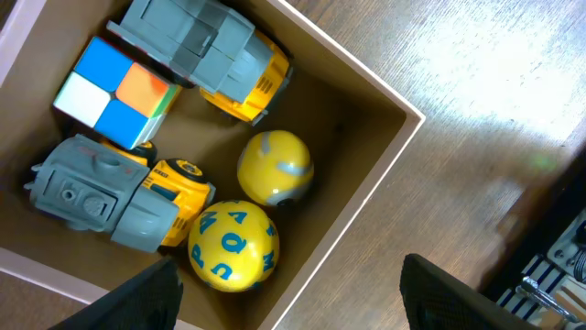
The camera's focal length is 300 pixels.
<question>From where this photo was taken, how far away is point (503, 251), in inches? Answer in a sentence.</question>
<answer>The distance between the camera and point (503, 251) comes out to 13.1 inches.</answer>
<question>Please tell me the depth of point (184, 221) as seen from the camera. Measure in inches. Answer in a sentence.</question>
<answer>The camera is separated from point (184, 221) by 8.2 inches.</answer>
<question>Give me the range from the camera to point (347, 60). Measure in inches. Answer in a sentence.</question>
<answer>In this image, the depth of point (347, 60) is roughly 6.1 inches.</answer>
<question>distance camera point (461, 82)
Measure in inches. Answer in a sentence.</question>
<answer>The camera is separated from point (461, 82) by 10.8 inches.</answer>
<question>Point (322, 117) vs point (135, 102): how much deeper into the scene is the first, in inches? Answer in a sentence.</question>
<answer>The distance from the camera to point (322, 117) minus the distance to point (135, 102) comes out to 2.8 inches.</answer>
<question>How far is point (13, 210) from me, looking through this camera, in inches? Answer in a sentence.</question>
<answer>The distance from the camera to point (13, 210) is 6.9 inches.</answer>
